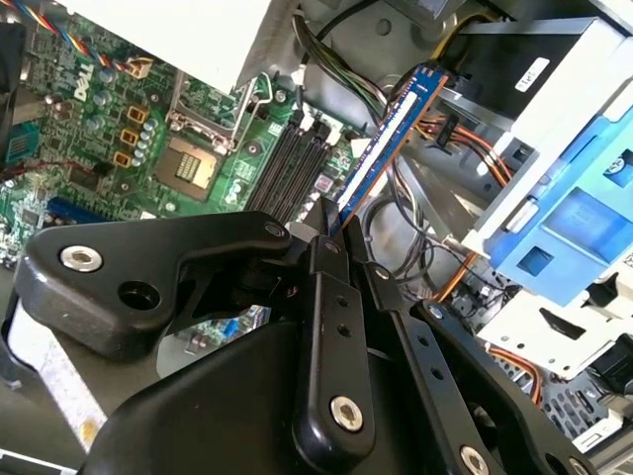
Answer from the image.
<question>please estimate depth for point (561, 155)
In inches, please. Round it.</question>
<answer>6 in.</answer>
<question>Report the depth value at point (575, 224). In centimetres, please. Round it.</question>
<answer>15 cm.</answer>
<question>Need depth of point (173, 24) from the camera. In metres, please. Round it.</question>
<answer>0.13 m.</answer>
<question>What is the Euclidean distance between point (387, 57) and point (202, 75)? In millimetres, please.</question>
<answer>175 mm.</answer>
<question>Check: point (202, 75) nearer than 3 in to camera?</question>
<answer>No.</answer>
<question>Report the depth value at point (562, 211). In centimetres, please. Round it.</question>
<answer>15 cm.</answer>
